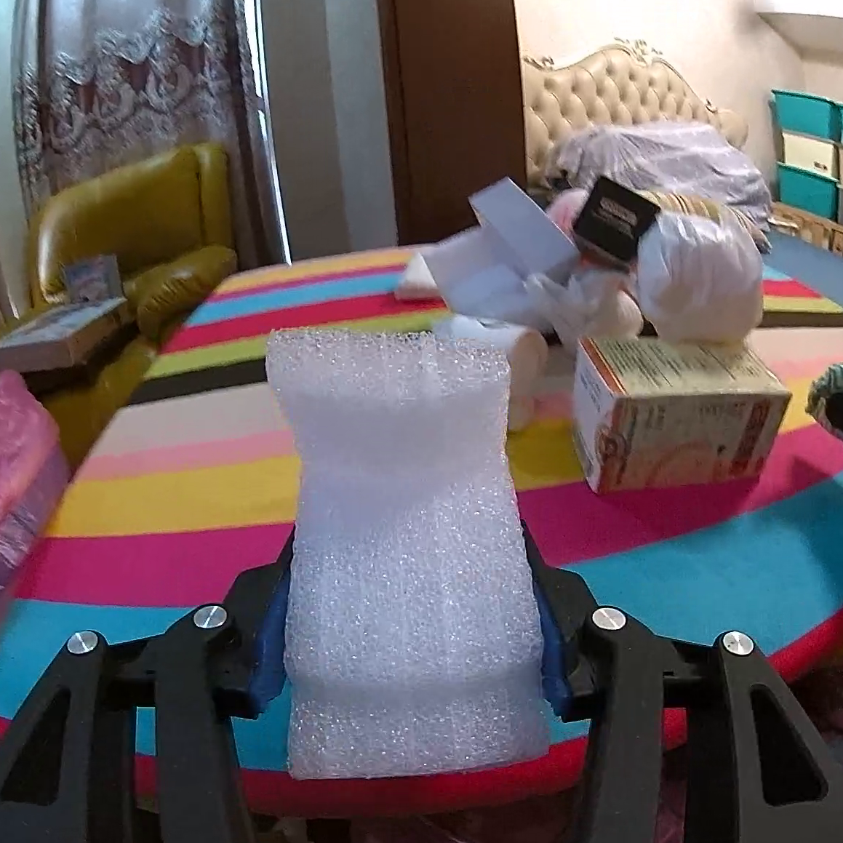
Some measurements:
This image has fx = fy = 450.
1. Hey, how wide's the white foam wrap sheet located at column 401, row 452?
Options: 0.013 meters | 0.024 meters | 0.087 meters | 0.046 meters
0.046 meters
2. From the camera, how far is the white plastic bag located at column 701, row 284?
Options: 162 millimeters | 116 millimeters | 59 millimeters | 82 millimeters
162 millimeters
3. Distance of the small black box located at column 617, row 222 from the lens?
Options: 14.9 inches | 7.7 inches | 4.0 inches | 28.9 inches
7.7 inches
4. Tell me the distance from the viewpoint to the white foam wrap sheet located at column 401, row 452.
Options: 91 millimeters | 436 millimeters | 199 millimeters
91 millimeters
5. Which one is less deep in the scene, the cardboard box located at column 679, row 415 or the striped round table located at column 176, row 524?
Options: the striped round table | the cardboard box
the cardboard box
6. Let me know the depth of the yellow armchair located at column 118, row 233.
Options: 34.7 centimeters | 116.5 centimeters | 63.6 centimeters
116.5 centimeters
